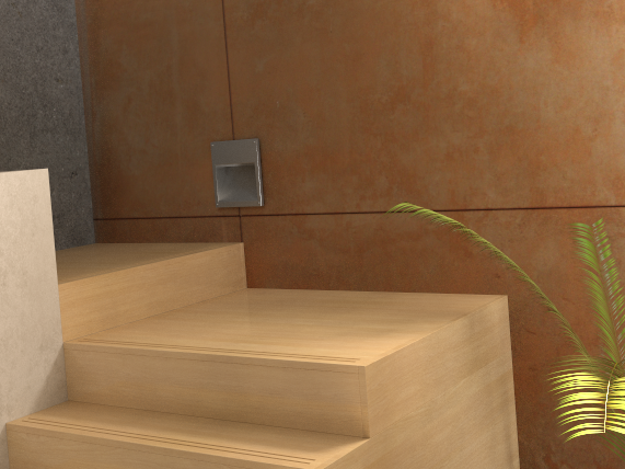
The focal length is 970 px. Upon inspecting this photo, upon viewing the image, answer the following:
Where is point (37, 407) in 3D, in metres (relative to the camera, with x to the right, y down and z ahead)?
(-0.82, 0.52, 2.89)

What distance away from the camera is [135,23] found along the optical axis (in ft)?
13.0

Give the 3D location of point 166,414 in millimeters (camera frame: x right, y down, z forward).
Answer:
(-414, 510, 2771)

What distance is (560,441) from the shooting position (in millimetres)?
3255

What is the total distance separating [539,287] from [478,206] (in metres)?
0.47

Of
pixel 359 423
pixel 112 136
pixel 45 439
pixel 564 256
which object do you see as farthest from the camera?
pixel 112 136

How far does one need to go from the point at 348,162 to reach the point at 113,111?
1.16m

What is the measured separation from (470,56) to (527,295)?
0.81 metres

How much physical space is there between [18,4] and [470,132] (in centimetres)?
191

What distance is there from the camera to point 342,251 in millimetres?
3584

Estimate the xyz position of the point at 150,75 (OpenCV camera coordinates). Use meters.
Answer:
(-0.67, -0.66, 3.95)

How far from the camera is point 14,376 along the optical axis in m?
2.81

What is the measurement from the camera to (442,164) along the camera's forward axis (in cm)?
334

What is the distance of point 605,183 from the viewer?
10.1 ft

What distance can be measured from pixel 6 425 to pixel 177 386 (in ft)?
1.70

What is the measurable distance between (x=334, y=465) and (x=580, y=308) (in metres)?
1.21

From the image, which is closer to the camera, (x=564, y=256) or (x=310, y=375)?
(x=310, y=375)

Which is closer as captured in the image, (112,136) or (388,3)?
(388,3)

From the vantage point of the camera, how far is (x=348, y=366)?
246 centimetres

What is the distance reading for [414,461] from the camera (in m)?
2.66

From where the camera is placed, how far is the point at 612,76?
3017 mm

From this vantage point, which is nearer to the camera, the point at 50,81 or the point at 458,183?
the point at 458,183

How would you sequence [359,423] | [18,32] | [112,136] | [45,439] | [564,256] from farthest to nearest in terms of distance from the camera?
1. [112,136]
2. [18,32]
3. [564,256]
4. [45,439]
5. [359,423]
